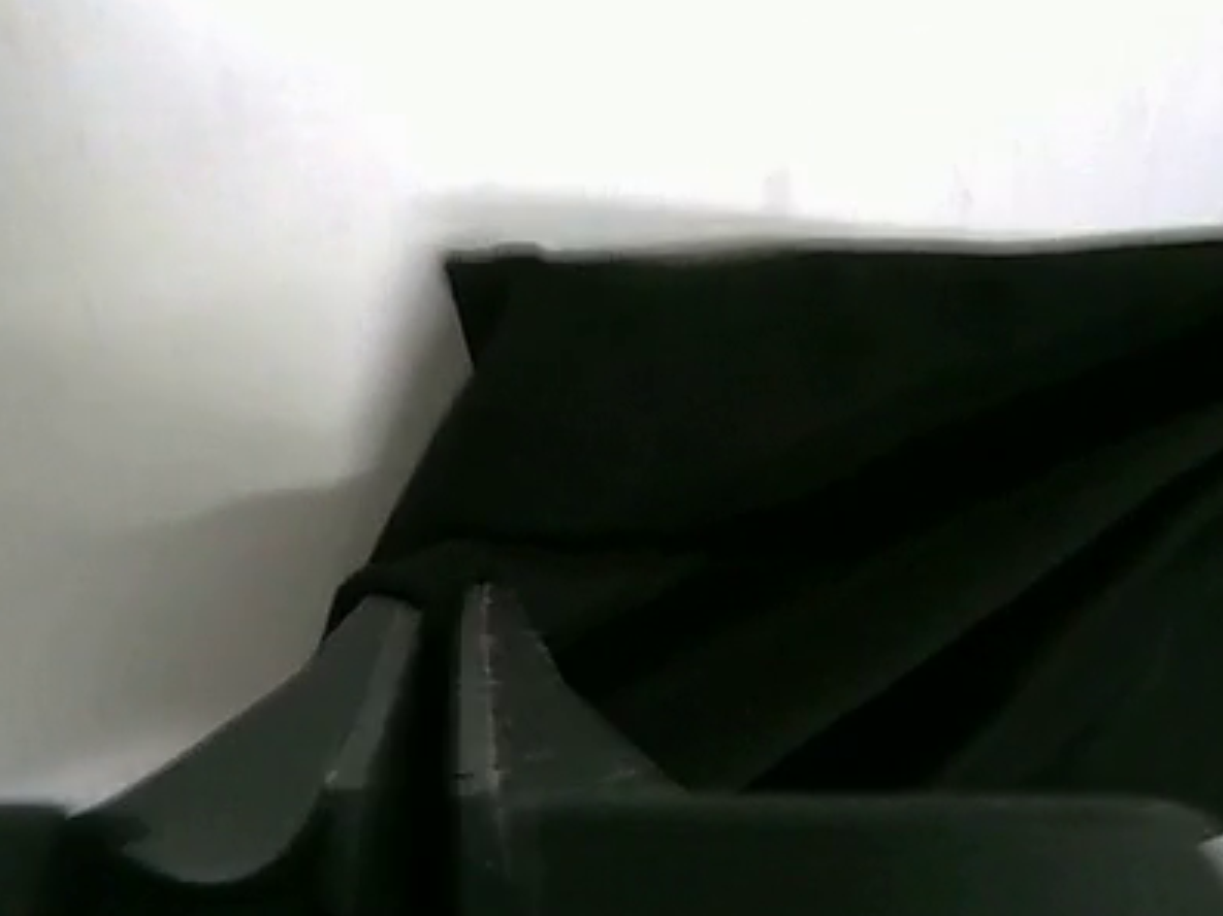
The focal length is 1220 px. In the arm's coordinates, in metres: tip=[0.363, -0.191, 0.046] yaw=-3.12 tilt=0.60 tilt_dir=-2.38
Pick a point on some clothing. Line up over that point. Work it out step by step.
Clothing: pixel (976, 493)
Where the gripper would land: (349, 493)
Offset right in the picture ≈ 0.116 m
Offset up in the picture ≈ -0.022 m
Picture right, in the arm's axes = (cos(yaw), sin(yaw)) = (cos(-3.12), sin(-3.12)) = (-1.000, -0.022)
Picture up, in the arm's axes = (-sin(yaw), cos(yaw)) = (0.022, -1.000)
Move = offset right · picture right + offset up · picture up = 0.116 · (-1.000, -0.022) + (-0.022) · (0.022, -1.000) = (-0.116, 0.019) m
Target = tip + move = (0.363, -0.191) + (-0.116, 0.019) = (0.247, -0.172) m
Distance to move = √((-0.116)² + 0.019²) = 0.118 m
Lined up already (within 0.02 m)? 0.118 ≥ 0.02, so no
